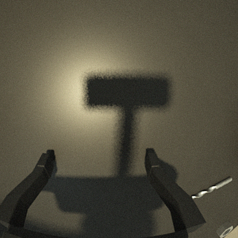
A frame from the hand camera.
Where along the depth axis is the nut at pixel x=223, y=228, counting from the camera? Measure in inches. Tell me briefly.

Roughly 7.0 inches.

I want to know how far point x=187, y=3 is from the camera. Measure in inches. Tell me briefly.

Roughly 4.6 inches.

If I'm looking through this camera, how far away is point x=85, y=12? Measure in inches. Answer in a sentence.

I'd say 4.4 inches.

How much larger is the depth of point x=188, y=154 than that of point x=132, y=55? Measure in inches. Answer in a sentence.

That's about 0.9 inches.

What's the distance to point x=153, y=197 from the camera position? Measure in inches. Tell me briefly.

About 6.0 inches from the camera.

